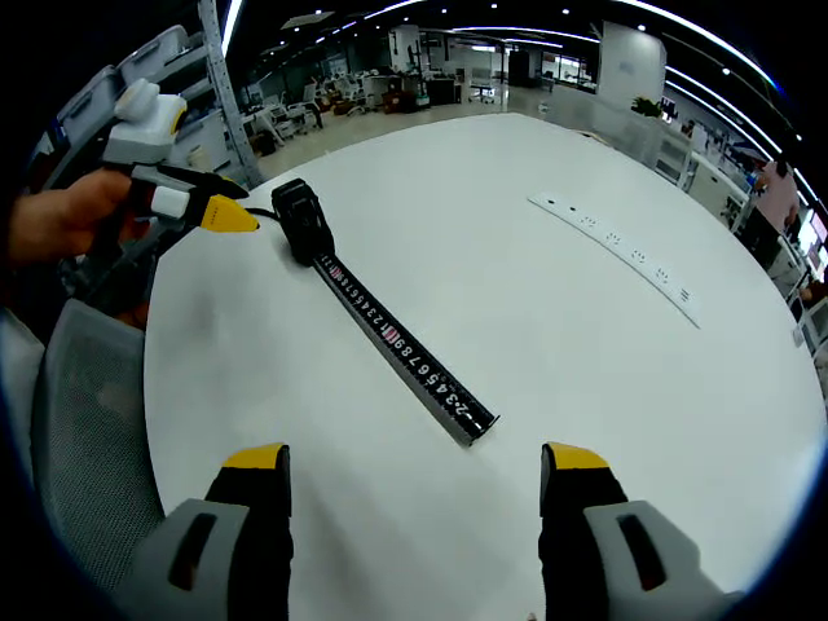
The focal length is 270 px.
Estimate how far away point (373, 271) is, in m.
0.27
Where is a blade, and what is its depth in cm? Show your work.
Pixel: (400, 344)
Opposite edges: (387, 360), (411, 335)
Apparent size = √((411 − 387)² + (360 − 335)²) = 35 px
Real size ≈ 2.6 cm
Distance from the camera = focal length × real size ÷ apparent size = 270 × 2.6 ÷ 35 = 20.1 cm
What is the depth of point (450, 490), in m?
0.15
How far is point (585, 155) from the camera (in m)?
0.49
